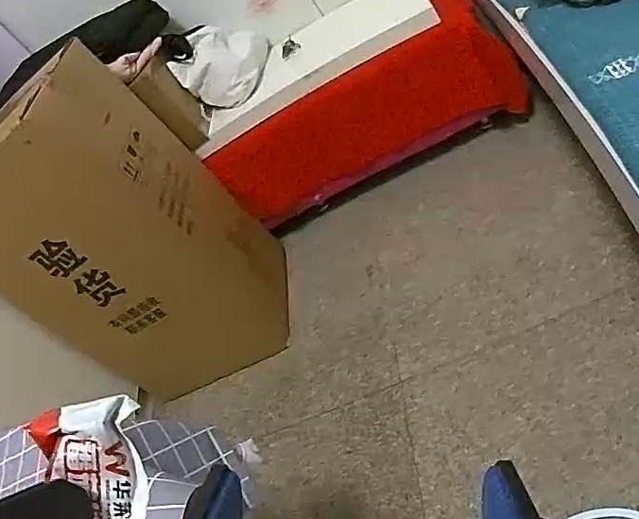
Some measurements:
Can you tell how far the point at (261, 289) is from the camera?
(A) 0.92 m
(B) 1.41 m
(B) 1.41 m
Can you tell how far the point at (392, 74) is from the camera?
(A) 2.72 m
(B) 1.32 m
(B) 1.32 m
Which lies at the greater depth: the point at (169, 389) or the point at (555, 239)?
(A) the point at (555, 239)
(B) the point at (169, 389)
(B) the point at (169, 389)
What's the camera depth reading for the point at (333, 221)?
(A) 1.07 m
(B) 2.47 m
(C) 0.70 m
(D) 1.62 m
(D) 1.62 m
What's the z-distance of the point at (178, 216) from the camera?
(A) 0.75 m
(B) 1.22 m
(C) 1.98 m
(B) 1.22 m
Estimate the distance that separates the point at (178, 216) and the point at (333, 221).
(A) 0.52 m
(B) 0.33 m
(A) 0.52 m
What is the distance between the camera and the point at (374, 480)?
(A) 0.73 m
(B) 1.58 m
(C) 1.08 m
(C) 1.08 m
